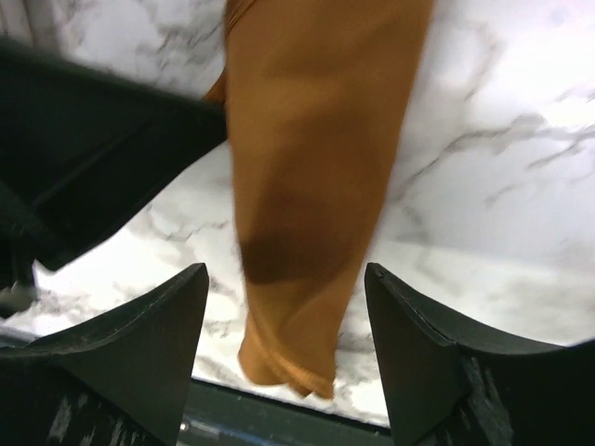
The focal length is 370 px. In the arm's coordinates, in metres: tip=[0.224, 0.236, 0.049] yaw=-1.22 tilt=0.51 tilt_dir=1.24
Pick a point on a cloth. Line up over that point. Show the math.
Cloth: pixel (314, 84)
Spot straight below the gripper: (288, 267)
Gap right in the picture ~ 0.010 m
Gap up in the picture ~ 0.073 m
Picture right, in the arm's axes = (cos(yaw), sin(yaw)) = (cos(-1.22), sin(-1.22)) = (0.344, -0.939)
Picture up, in the arm's axes = (-sin(yaw), cos(yaw)) = (0.939, 0.344)
Move = gap right * picture right + gap up * picture up = 0.010 * (0.344, -0.939) + 0.073 * (0.939, 0.344) = (0.072, 0.016) m
New position = tip + move = (0.224, 0.236) + (0.072, 0.016) = (0.296, 0.252) m
Length of the move = sqrt(0.072**2 + 0.016**2) = 0.074 m
Lined up already (within 0.02 m)? 0.074 >= 0.02, so no
